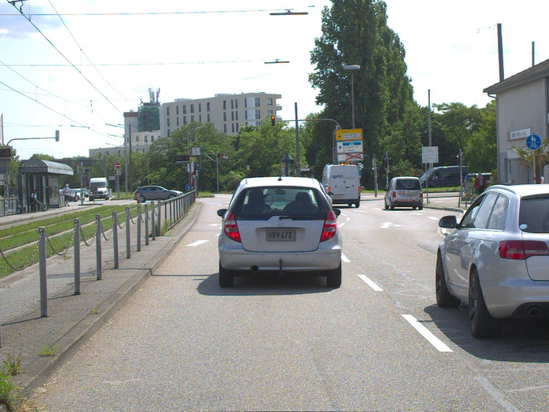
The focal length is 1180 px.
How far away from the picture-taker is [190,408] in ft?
25.6

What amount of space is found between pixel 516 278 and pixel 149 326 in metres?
4.02

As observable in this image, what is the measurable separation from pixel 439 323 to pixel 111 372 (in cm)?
462

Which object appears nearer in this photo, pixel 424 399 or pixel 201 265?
pixel 424 399

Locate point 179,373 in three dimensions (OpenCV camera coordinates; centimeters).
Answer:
(-74, 130, 925)

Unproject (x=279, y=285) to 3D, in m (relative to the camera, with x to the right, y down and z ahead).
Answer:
(0.08, 1.14, 17.06)

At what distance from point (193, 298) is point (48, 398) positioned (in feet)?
22.8

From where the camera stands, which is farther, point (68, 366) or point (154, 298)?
point (154, 298)

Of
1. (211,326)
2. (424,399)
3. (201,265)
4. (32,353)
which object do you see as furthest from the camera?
(201,265)

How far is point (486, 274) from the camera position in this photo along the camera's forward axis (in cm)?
1098

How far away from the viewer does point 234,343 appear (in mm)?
10999

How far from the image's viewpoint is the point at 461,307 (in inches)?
525

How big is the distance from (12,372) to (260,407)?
1833 mm

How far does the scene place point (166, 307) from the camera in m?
14.2

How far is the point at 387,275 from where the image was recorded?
18873 millimetres

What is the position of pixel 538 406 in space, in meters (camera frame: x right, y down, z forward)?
(1.77, 1.34, 7.87)

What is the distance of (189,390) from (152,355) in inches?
68.1

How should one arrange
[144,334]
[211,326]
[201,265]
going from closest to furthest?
[144,334] → [211,326] → [201,265]

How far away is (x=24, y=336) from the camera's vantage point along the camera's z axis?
1049 cm

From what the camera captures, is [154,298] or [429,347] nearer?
[429,347]

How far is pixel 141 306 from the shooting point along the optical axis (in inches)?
553

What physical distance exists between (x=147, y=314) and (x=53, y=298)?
4.89 feet

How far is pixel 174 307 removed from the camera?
46.4ft
